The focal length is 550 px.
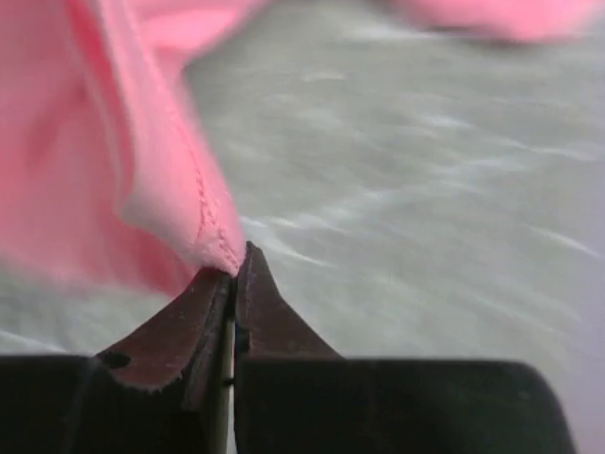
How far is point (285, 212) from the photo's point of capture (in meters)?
0.342

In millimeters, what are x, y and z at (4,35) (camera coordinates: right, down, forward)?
(-130, -83, 223)

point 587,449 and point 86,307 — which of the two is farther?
point 587,449

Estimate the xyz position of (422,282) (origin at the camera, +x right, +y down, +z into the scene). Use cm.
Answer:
(8.7, 4.0, 41.2)

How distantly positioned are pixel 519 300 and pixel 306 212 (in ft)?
0.738

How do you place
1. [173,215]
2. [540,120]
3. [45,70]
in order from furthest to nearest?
[540,120] > [45,70] > [173,215]

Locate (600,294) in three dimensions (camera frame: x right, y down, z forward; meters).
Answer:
(0.260, 0.058, 0.505)

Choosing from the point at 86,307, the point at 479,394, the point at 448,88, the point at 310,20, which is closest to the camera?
the point at 479,394

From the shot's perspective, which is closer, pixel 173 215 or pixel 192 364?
pixel 192 364

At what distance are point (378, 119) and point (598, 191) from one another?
0.250 metres

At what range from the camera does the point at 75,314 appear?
0.289 meters

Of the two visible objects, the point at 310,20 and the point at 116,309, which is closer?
the point at 116,309

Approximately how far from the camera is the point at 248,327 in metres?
0.089

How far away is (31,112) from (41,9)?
0.045 meters

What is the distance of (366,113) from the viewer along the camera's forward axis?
0.357m

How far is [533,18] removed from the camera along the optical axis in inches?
16.01

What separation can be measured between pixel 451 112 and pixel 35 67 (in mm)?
278

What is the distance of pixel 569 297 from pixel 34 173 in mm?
454

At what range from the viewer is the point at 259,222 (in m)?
0.334

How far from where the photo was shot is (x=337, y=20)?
332 mm

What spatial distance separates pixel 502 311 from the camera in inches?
18.28

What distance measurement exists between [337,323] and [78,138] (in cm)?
22.0

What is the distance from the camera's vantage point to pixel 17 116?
22.9 centimetres
